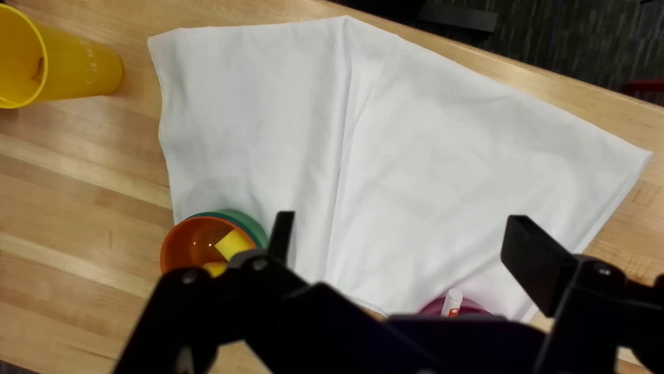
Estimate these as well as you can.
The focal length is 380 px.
Query: How far back from the lens is the spot at pixel (484,262)? A rough figure will do. Tell me briefly.
Result: It's 454mm away.
Query: Guess how far the spot at pixel (114,37) is from the lens. A rough figure will do. Tell me briefly.
Result: Maybe 443mm.
Query: How far back from the lens is the spot at pixel (457,107)? A rough figure will do. Tell me briefly.
Result: I'd say 420mm.
Query: does the spot at pixel (94,258) exceed 670mm in distance from the camera
Result: no
Query: Going by depth from the camera, is the spot at pixel (637,25) the nearer one relative to the spot at pixel (78,271)?
Result: no
Query: Tell me how far into the scene the spot at pixel (367,151) sits, measured from the camera. A rough figure will do. Tell me briefly.
Result: 438mm from the camera.
